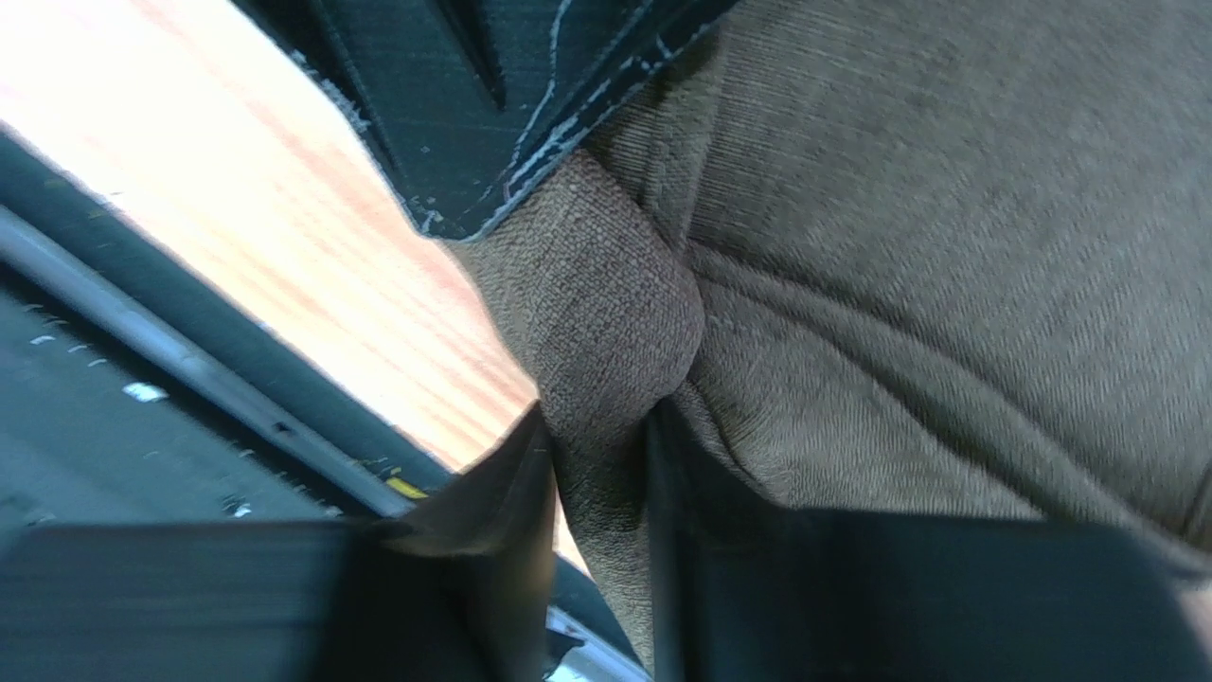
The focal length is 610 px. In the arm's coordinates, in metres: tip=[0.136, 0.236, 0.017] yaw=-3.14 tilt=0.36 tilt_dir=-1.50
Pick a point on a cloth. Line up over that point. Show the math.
Cloth: at (606, 456)
Going straight down, the gripper lands at: (595, 409)
Offset right in the image ≈ 0.003 m
Offset up in the image ≈ 0.007 m, after correcting for the viewing angle (in raw pixels, the point is below the landing spot)
Image right, in the arm's axes = (cos(yaw), sin(yaw)) = (cos(-3.14), sin(-3.14)) = (-1.000, -0.002)
Image up, in the arm's axes = (-sin(yaw), cos(yaw)) = (0.002, -1.000)
Move = offset right × image right + offset up × image up = 0.003 × (-1.000, -0.002) + 0.007 × (0.002, -1.000) = (-0.003, -0.007) m
Goal = tip + move = (0.136, 0.236) + (-0.003, -0.007) = (0.133, 0.229) m
Length of the move = √((-0.003)² + (-0.007)²) = 0.008 m
Lined up to begin with (within 0.02 m)? 0.008 < 0.02, so yes
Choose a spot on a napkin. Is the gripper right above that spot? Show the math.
Napkin: at (967, 214)
Going straight down, the gripper lands at: (595, 409)
Offset right in the image ≈ 0.079 m
Offset up in the image ≈ 0.047 m
Image right, in the arm's axes = (cos(yaw), sin(yaw)) = (cos(-3.14), sin(-3.14)) = (-1.000, -0.002)
Image up, in the arm's axes = (-sin(yaw), cos(yaw)) = (0.002, -1.000)
Move = offset right × image right + offset up × image up = 0.079 × (-1.000, -0.002) + 0.047 × (0.002, -1.000) = (-0.079, -0.047) m
Goal = tip + move = (0.136, 0.236) + (-0.079, -0.047) = (0.057, 0.189) m
Length of the move = √((-0.079)² + (-0.047)²) = 0.092 m
Lined up (within 0.02 m)? 0.092 ≥ 0.02, so no
